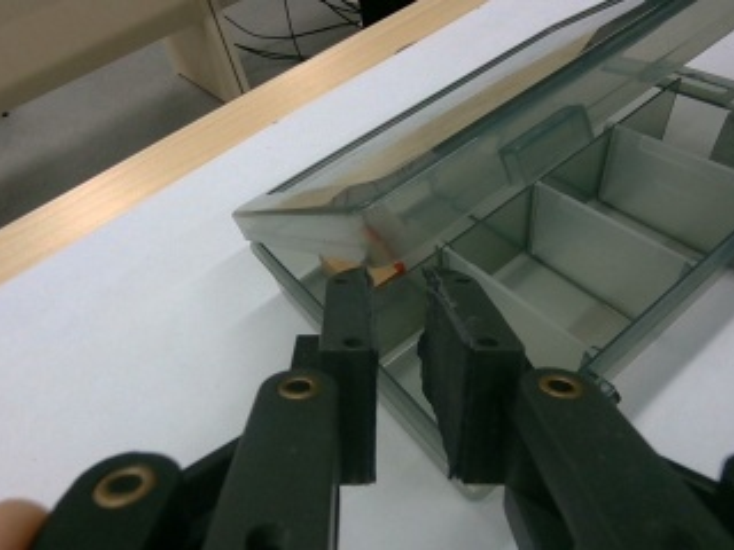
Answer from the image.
Operator: From where the camera sits, does the spot at pixel <127, 292> lie nearer than the empty dividers at <604, 223>?
Options: No | Yes
Robot: No
Operator: how far away is the spot at pixel <459, 489> from the empty dividers at <604, 223>
Options: 15.0 cm | 10.4 cm
Robot: 10.4 cm
Operator: Need the closer of the spot at pixel <30, 448> and the spot at pixel <712, 386> to the camera.
Options: the spot at pixel <712, 386> | the spot at pixel <30, 448>
Robot: the spot at pixel <712, 386>
Operator: How much distance lies between the spot at pixel <127, 292> and the spot at pixel <414, 386>, point to point?
Options: 7.4 cm | 34.7 cm | 3.4 cm | 16.0 cm
Robot: 16.0 cm
Operator: Tell me the distance between the spot at pixel <292, 278> and the spot at pixel <712, 386>.
Options: 15.5 cm | 10.6 cm
Robot: 15.5 cm
Operator: Say whether the spot at pixel <459, 489> is located less than 8 cm from the camera that shot this.
Options: Yes | No
Robot: No
